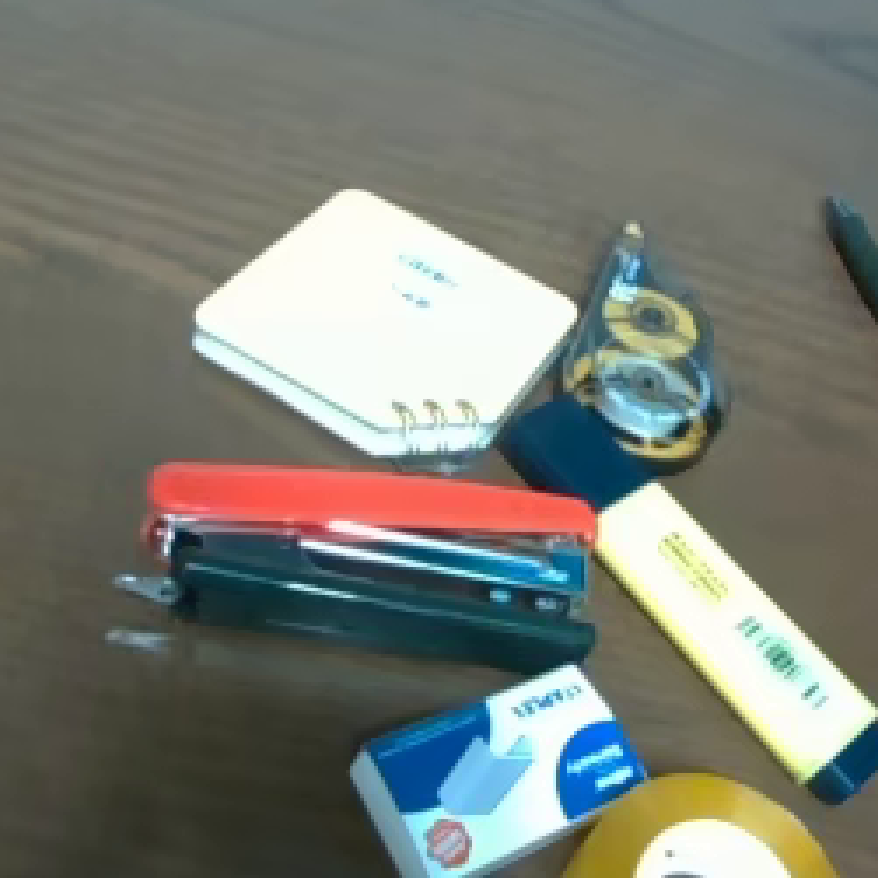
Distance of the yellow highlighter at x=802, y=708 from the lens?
about 0.250 meters
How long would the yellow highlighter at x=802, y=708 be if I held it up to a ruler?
about 0.114 meters
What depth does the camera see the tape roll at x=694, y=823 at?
about 0.222 meters
